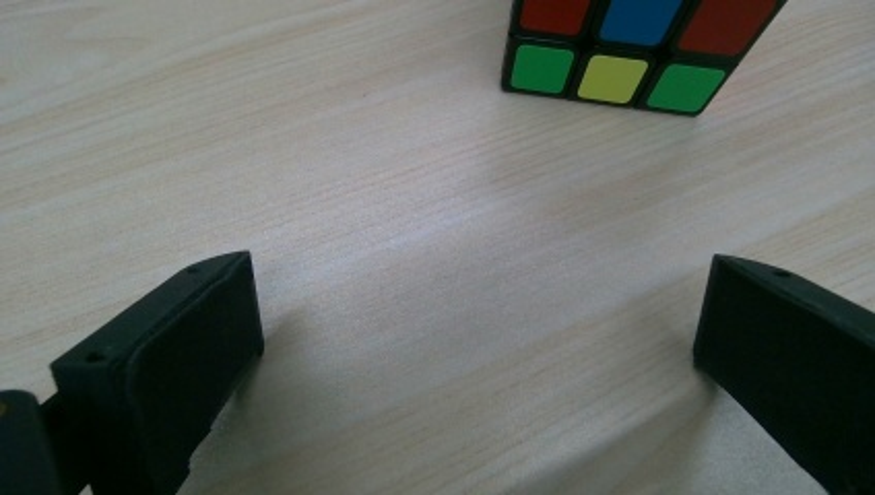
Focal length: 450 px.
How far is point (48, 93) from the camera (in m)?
0.130
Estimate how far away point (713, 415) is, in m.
0.091
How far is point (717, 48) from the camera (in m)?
0.106
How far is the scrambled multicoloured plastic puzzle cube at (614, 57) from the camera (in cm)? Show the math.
Actual size ≈ 5.6 cm
Edge pixels: (506, 57), (741, 57)
Apparent size = 741 - 506 = 235 px
Distance = focal length × actual size / apparent size = 450 × 5.6 / 235 = 10.7 cm
